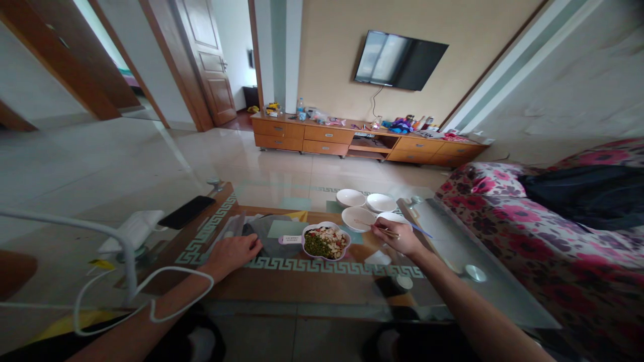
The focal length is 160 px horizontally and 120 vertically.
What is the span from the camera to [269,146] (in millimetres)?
1795

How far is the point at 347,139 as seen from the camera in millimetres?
1726

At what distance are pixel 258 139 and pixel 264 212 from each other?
3.965 feet

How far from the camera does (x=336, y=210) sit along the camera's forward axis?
2.124 ft

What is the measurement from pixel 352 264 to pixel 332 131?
61.64 inches

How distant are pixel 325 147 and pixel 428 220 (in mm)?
1316

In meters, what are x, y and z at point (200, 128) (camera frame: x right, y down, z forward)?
(-1.649, -0.976, 2.179)

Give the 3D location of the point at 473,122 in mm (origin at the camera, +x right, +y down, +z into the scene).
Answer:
(1988, -1018, 2015)

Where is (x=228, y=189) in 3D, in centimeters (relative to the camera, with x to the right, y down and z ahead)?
(-45.2, 5.3, 77.8)

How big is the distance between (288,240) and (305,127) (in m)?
1.511

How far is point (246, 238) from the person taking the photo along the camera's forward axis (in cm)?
41.2

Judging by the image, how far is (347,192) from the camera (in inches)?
25.03

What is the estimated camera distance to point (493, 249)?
35.97 inches

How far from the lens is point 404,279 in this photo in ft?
1.756

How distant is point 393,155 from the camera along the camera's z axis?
1.882m

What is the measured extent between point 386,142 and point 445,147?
0.672 meters

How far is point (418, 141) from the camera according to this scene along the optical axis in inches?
69.37

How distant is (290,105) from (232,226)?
1763 mm
